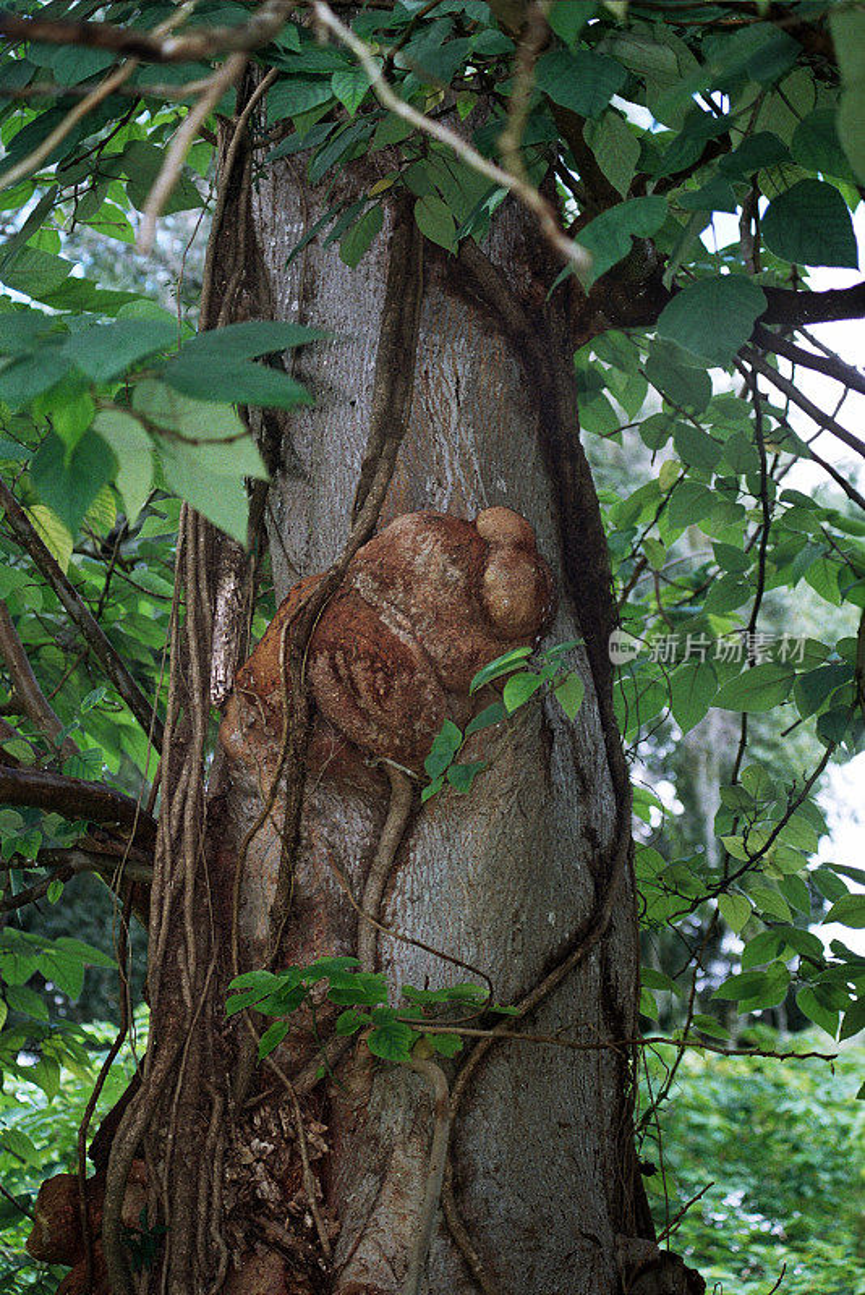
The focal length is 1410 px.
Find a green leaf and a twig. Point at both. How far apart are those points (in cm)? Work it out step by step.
Green leaf: pixel (117, 345), depth ~ 113.9 cm
Twig: pixel (185, 148), depth ~ 107.2 cm
Offset across the image ~ 15.1 cm
Depth offset = 113.9 - 107.2 = 6.7 cm
Straight-line distance = sqrt(offset across the image**2 + depth offset**2) = sqrt(15.1**2 + 6.7**2) = 16.5 cm
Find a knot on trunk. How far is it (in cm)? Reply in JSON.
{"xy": [399, 641], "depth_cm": 203.9}
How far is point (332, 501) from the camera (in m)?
2.264
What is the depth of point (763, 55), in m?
1.379
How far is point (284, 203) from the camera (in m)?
2.494
